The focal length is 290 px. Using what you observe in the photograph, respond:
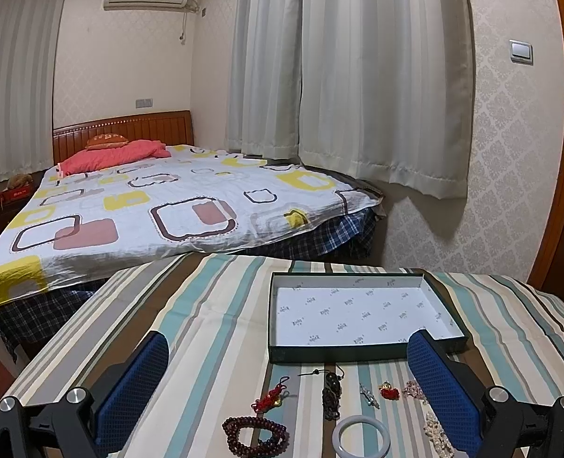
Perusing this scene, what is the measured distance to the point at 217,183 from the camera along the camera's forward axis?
3.874 feet

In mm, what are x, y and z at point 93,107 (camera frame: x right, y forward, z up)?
(-1696, 2048, 1135)

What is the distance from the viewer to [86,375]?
12.51 inches

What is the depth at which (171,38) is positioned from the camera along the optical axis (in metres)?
2.256

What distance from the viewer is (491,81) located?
72.0cm

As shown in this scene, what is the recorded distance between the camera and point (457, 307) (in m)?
0.500

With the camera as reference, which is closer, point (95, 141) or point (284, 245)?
point (284, 245)

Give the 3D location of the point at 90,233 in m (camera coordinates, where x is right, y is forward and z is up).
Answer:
(-0.529, 0.672, -0.003)

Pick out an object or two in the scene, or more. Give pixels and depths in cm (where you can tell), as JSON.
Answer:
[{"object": "striped cloth", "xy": [204, 325], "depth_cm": 45.4}, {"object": "bed", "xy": [157, 212], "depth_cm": 84.8}, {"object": "shallow dark green box", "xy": [362, 354], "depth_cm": 38.0}, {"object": "white bangle", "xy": [360, 433]}, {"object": "dark bead string", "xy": [331, 395]}, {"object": "dark red bead bracelet", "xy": [255, 435]}]

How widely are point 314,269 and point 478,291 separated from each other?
403 millimetres

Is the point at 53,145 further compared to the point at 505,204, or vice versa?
the point at 53,145

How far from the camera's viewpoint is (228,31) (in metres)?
1.952

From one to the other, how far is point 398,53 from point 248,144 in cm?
104.7

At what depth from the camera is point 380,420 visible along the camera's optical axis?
28.7cm

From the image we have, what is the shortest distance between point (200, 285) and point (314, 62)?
44.95 inches

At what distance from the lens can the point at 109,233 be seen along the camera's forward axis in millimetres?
699

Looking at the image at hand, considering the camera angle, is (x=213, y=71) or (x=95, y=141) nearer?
(x=95, y=141)

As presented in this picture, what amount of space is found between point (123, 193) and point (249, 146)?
878 mm
